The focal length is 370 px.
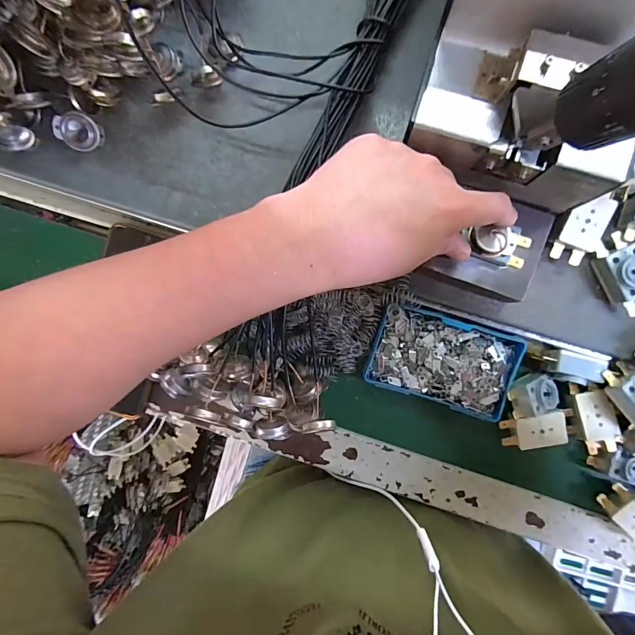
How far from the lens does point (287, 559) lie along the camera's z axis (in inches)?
10.82

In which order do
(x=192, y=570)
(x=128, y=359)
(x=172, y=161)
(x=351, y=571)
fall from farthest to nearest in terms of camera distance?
(x=172, y=161), (x=351, y=571), (x=192, y=570), (x=128, y=359)

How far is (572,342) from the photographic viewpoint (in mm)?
292

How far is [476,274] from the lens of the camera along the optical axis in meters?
0.271

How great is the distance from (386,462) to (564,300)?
0.644 feet

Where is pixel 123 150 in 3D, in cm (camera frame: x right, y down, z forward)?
(-16.2, -14.0, 31.2)

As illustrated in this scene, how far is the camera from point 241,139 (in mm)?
306

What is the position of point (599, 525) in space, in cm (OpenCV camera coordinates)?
(23.7, 17.6, 31.4)

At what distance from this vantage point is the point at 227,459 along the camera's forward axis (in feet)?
2.479

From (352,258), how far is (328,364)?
0.508 feet

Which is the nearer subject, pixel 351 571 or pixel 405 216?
pixel 405 216

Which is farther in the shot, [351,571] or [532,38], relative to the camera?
[351,571]

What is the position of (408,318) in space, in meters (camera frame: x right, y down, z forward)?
(0.075, 0.001, 0.306)

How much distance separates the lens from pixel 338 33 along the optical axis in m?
0.302

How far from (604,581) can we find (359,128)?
671 millimetres

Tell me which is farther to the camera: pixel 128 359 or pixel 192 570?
pixel 192 570

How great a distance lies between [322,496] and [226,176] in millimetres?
289

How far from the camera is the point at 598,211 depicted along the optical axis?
26.3cm

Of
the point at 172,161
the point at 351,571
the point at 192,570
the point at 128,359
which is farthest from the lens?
the point at 172,161

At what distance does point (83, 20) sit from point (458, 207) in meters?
0.248

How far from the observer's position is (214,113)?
30.9cm

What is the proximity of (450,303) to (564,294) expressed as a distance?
0.086 meters

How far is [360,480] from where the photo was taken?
331 millimetres
